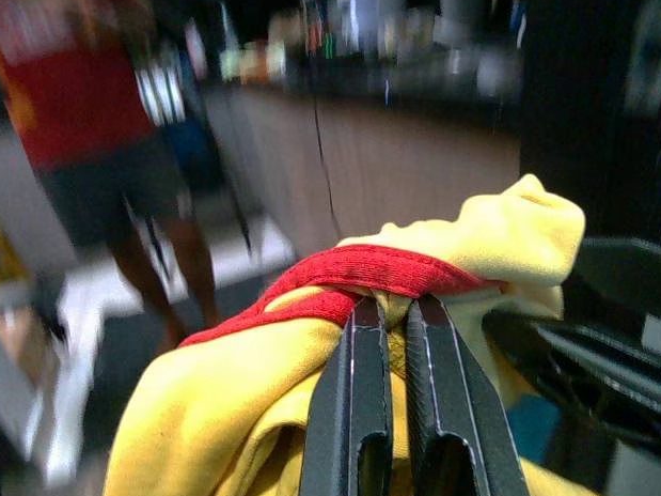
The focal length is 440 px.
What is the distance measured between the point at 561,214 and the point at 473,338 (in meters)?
0.04

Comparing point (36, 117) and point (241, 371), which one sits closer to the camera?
point (241, 371)

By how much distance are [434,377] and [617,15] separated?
0.36m

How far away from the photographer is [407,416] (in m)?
0.07

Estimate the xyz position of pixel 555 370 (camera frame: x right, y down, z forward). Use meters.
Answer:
(0.055, 0.030, 0.106)

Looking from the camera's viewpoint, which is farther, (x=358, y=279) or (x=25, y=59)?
(x=25, y=59)

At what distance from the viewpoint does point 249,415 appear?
89 millimetres

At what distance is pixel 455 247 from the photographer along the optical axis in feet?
0.36

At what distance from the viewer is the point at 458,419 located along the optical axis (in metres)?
0.07

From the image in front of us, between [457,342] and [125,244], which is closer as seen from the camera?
[457,342]

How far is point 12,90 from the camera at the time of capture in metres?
1.02

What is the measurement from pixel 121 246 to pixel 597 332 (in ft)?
4.19

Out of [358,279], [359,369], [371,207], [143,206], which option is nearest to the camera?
[359,369]

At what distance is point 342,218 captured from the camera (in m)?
1.15

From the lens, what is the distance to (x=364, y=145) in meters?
0.91

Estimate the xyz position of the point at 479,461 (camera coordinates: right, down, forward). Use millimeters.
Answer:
(21, 30, 60)

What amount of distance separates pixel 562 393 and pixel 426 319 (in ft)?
0.15

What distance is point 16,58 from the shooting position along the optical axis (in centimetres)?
98.7

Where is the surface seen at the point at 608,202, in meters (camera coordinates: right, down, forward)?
(0.236, -0.039, 0.367)

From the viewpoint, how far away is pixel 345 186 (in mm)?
1055

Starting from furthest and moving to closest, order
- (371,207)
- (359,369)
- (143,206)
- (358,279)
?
(143,206) → (371,207) → (358,279) → (359,369)

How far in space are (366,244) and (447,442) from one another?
54mm

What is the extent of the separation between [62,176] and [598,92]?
1.15 m
